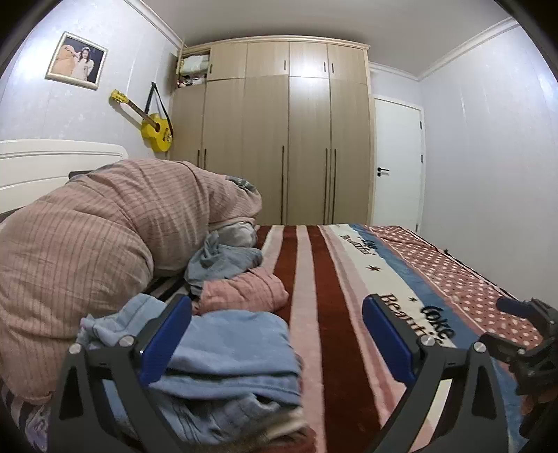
Comparing the yellow guitar at <153, 125> and the bed at <334, 313>, the more distant object is the yellow guitar.
The yellow guitar at <153, 125> lies at a distance from the bed at <334, 313> of about two hundred ten centimetres.
Relative to the camera, the rumpled grey-blue garment at <223, 261> sits at a depth of fifty-four centimetres.
In camera coordinates, the large pink striped duvet at <104, 237> has a depth of twenty-nine centimetres.
Depth-wise, of the tall beige wardrobe at <289, 139> and the spot at <188, 167>, the nearer is the spot at <188, 167>.
